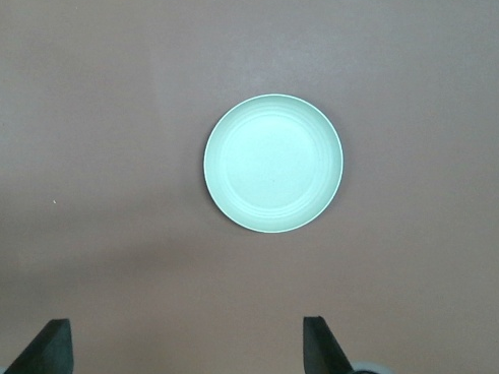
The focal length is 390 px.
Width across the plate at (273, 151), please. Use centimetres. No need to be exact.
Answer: Approximately 22 cm.
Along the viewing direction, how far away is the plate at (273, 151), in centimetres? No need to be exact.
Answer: Approximately 65 cm.
